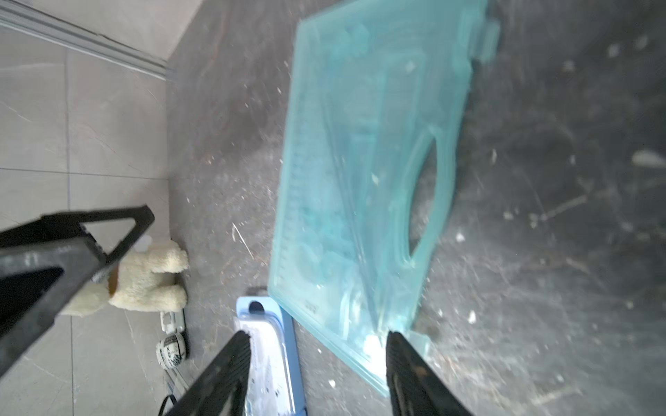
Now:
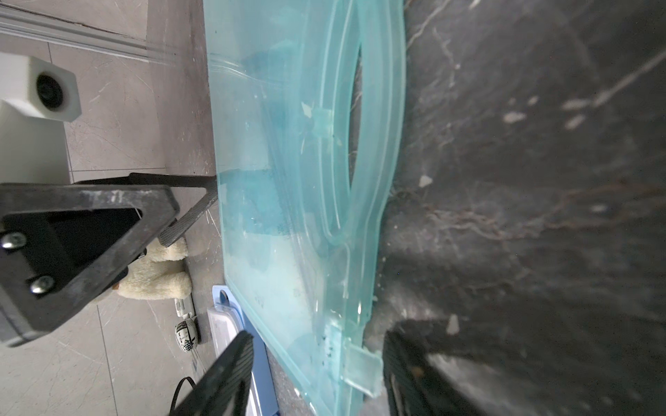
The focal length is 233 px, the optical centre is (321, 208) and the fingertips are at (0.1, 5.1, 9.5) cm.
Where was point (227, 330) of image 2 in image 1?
[259, 336]
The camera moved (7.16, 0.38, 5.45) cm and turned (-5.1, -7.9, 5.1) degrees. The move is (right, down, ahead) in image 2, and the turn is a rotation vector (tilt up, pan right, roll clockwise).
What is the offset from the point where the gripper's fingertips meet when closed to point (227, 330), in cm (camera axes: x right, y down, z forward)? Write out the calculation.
In image 1: (259, 336)
Lens distortion: small
With the camera's turn undone = (259, 336) rotated by (5.1, 7.9, -5.1) degrees = (304, 311)
Shift in x = 304 - 227 = 77 px
Pixels from centre = 304 - 321 = -17 px
Depth = (focal length × move right - pixels from centre × move ahead) / shift = (233 × 7.16 - (-17) × 5.45) / 77 = (1668.28 - (-92.65)) / 77 = 1760.93 / 77 = 22.9 cm
Right of the camera ≈ -9.2 cm
Down from the camera ≈ 11.2 cm
Offset = (right, down, depth) - fingertips = (-9.2, 11.2, 22.9) - (0.1, 5.1, 9.5) = (-9.3, 6.1, 13.4) cm
Is that point where the fingertips would close? no
